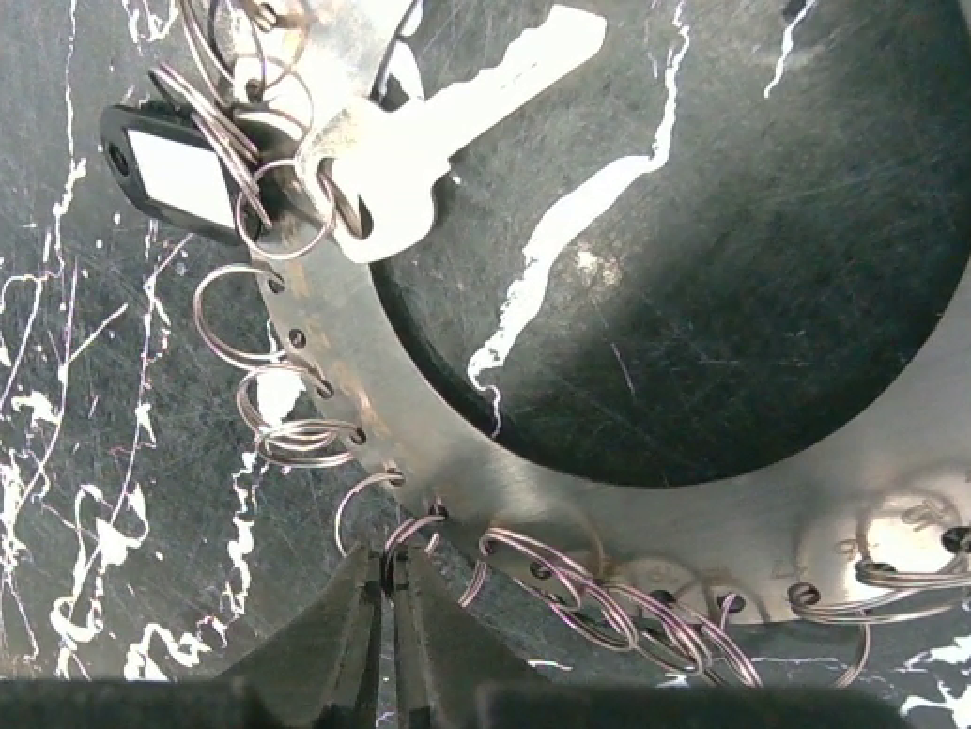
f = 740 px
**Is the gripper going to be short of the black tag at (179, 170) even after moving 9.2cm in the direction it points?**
no

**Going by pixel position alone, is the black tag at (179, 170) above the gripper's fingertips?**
Yes.

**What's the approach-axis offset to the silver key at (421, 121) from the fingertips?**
Only counting the approach direction, the silver key at (421, 121) is forward of the fingertip plane by 3.0cm.

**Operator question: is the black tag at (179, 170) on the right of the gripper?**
no

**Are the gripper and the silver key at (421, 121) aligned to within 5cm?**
no

